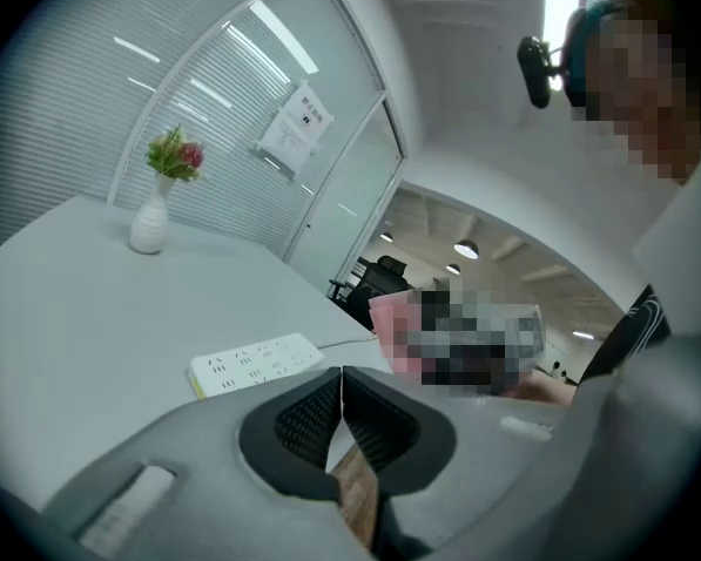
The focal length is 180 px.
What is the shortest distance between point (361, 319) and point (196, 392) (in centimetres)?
176.7

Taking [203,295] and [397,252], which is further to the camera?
[397,252]

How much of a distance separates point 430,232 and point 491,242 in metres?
1.62

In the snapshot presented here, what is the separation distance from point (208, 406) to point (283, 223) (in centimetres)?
129.0

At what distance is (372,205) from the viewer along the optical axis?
81.54 inches

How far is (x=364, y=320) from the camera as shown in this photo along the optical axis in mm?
1852

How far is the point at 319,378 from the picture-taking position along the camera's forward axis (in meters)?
0.09

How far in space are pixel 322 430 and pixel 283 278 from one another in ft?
2.32

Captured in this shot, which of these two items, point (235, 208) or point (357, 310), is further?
point (357, 310)

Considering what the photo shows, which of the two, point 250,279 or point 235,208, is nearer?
point 250,279

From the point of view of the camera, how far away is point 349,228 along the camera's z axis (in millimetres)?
1932

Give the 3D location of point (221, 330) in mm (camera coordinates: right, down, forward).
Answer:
(-244, 95, 285)

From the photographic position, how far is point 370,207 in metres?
2.04

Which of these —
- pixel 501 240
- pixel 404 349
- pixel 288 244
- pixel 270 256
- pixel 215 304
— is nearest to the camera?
pixel 404 349

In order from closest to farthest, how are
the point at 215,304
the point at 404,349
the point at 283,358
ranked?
1. the point at 404,349
2. the point at 283,358
3. the point at 215,304

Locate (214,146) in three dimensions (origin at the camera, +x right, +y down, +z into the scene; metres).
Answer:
(-0.636, -0.636, 0.584)

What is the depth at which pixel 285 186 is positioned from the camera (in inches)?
40.70

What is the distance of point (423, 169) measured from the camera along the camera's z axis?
207.4cm

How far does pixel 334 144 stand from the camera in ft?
3.69

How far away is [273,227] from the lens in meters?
1.12

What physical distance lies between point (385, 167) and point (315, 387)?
2301 millimetres

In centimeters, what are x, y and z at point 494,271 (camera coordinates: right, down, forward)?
(374.6, -22.9, 388.4)

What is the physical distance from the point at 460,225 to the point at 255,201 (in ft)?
15.56
